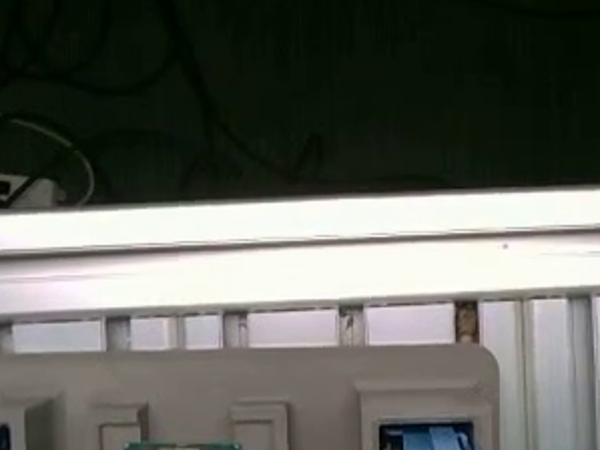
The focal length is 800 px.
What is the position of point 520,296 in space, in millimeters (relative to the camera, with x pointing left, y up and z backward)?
(-77, -25, -269)

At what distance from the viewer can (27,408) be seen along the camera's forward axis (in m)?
0.25

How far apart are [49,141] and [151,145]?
14.1cm

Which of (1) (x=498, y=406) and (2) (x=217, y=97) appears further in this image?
(2) (x=217, y=97)

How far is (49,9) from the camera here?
3.801 ft

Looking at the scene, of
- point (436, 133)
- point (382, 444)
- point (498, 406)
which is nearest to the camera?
point (382, 444)

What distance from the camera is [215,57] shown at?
112.8cm

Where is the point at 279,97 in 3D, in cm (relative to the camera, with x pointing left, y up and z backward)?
(2.4, 17.2, -111.6)

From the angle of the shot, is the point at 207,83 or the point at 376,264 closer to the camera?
the point at 376,264

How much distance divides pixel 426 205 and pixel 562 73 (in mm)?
897

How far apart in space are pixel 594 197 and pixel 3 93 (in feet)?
3.41

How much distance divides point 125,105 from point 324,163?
0.28 m

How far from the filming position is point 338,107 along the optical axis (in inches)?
43.59

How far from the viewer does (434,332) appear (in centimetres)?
27.0

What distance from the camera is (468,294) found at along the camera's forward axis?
270mm

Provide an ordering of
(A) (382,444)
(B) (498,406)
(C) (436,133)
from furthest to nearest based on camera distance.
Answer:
(C) (436,133), (B) (498,406), (A) (382,444)

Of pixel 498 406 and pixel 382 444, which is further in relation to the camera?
pixel 498 406

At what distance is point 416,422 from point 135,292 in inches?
4.21

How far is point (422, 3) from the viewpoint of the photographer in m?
1.10

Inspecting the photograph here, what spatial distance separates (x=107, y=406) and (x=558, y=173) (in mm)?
924

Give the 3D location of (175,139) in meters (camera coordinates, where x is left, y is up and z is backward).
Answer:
(0.166, 0.114, -1.127)

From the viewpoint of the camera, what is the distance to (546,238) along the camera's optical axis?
27.0 centimetres

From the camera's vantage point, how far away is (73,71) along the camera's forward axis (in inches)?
45.27
